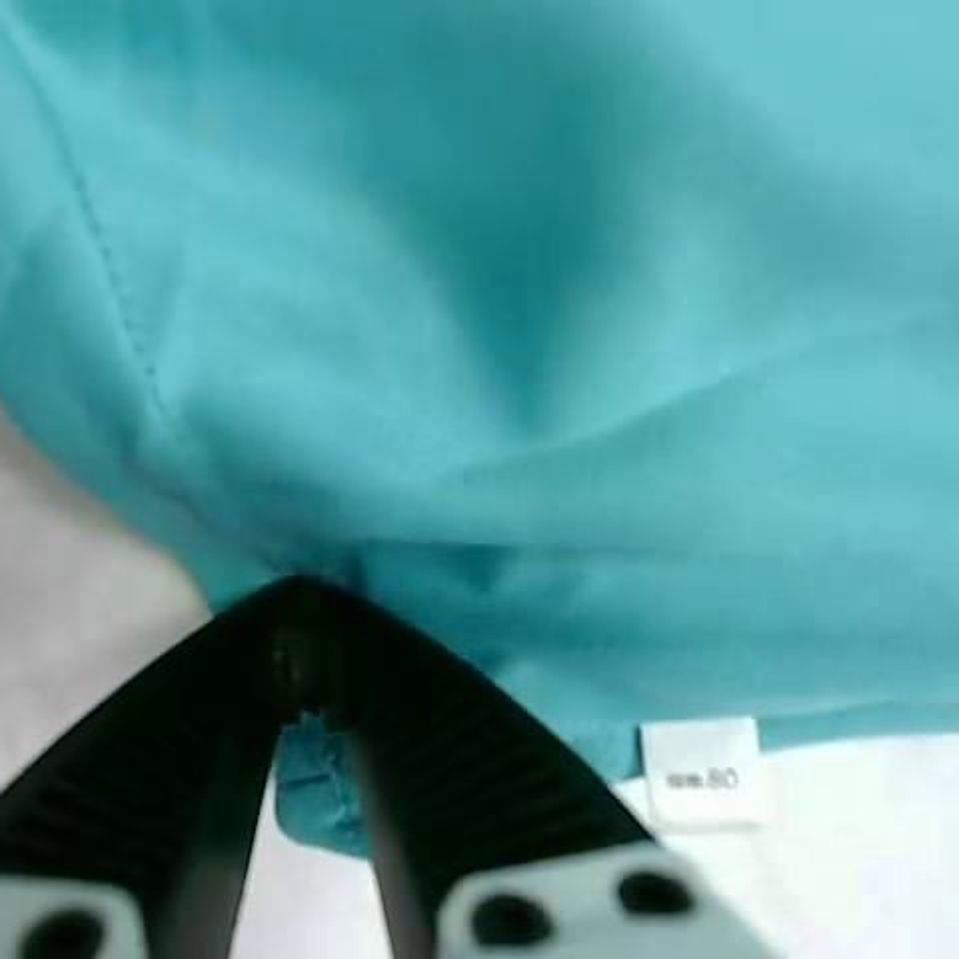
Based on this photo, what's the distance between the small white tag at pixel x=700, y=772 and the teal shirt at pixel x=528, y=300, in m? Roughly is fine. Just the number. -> 0.08
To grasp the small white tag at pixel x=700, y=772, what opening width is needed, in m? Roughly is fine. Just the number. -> 0.02
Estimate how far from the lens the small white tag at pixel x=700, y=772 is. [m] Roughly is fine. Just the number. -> 0.14
